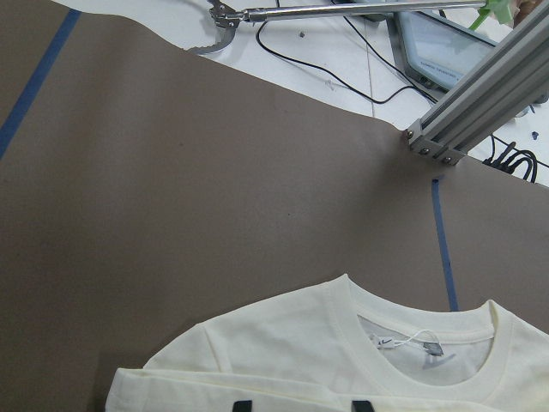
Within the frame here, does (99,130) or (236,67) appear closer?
(99,130)

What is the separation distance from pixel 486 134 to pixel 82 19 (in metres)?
0.417

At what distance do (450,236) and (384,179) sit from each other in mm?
91

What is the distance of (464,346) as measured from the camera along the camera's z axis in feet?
1.167

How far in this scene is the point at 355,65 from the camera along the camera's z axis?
69.5 cm

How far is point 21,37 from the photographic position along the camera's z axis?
0.329 meters

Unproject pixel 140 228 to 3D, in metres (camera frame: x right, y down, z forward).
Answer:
(-0.098, 0.015, 0.290)

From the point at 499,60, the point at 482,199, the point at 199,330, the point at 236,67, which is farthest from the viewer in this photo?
the point at 236,67

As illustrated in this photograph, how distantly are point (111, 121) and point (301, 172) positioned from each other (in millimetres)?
172

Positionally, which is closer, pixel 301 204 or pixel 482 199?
pixel 301 204

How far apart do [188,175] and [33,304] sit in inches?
5.66

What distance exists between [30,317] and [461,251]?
384mm

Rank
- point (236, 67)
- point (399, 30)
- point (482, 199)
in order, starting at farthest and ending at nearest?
point (399, 30)
point (236, 67)
point (482, 199)

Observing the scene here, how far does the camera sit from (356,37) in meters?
0.742

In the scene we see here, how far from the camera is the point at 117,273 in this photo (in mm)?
267

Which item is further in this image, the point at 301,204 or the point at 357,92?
the point at 357,92

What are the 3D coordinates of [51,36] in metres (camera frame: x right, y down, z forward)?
(-0.192, -0.148, 0.341)

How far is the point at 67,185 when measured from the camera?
0.933 feet

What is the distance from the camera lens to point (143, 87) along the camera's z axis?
354 millimetres

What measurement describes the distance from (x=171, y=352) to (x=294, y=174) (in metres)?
0.193

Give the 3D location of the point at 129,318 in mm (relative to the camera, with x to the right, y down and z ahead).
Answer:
(-93, 71, 256)

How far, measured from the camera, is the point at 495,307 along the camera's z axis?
0.395m

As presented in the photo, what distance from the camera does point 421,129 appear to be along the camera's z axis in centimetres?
44.7
